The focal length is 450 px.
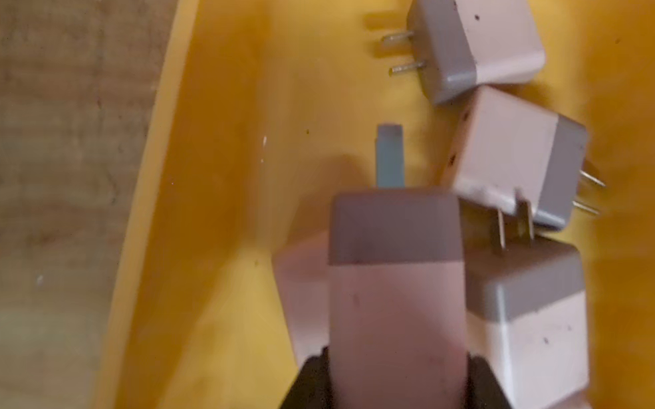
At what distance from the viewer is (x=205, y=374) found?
16.7cm

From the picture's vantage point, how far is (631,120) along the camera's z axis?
0.151 m

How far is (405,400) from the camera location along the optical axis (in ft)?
0.272

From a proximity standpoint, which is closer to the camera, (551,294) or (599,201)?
(551,294)

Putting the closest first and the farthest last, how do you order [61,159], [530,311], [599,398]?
[530,311] → [599,398] → [61,159]

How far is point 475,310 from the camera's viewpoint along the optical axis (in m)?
0.143

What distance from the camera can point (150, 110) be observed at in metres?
0.189

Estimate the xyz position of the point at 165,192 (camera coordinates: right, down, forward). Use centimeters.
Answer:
(-4.1, -0.4, 12.3)

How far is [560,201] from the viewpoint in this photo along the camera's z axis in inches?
5.99

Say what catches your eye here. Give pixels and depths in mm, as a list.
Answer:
- yellow tray (188, 98): 127 mm
- pink plugs (477, 34): 157 mm
- held pink plug (394, 325): 83 mm

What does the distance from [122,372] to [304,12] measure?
5.33 inches

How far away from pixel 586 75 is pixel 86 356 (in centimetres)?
21.8

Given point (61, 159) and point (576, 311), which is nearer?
point (576, 311)

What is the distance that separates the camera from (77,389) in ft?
0.594

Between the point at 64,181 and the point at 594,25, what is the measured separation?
220 mm

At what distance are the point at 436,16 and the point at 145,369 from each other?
0.454ft

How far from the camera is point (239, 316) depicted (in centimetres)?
17.8

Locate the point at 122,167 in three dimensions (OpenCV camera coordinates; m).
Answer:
(-0.078, -0.015, 0.187)
